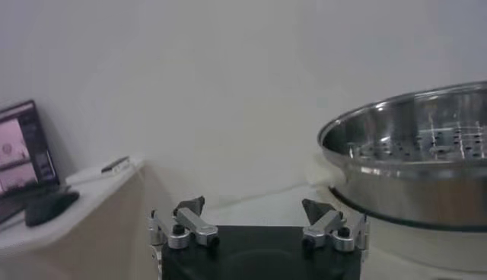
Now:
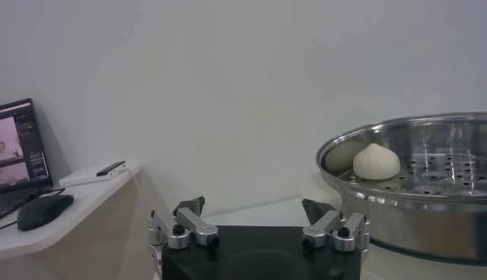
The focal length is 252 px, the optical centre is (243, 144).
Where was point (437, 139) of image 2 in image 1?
[444, 113]
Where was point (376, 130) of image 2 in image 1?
[379, 108]
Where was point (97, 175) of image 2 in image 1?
[102, 171]
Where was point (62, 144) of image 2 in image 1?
[67, 143]
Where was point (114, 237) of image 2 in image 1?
[123, 233]
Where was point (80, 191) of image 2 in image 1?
[85, 187]
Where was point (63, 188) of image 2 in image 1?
[69, 185]
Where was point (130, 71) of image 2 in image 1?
[128, 66]
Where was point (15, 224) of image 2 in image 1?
[23, 221]
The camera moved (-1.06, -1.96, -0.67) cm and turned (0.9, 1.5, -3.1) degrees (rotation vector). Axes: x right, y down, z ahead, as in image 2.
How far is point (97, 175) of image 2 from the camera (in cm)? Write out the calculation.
In image 1: (102, 171)
Lens distortion: small
Without the rotation = (102, 171) rotated by (-0.9, -1.5, 3.1) degrees = (92, 167)
Parallax in y = 167 - 175 = -8 px, too small to triangulate
Depth ~ 63.7 cm
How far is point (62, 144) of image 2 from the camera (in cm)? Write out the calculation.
In image 1: (67, 143)
Lens distortion: small
Without the rotation = (67, 143) rotated by (-0.9, -1.5, 3.1) degrees = (57, 137)
Parallax in y = 137 - 144 = -7 px, too small to triangulate
Depth ~ 71.8 cm
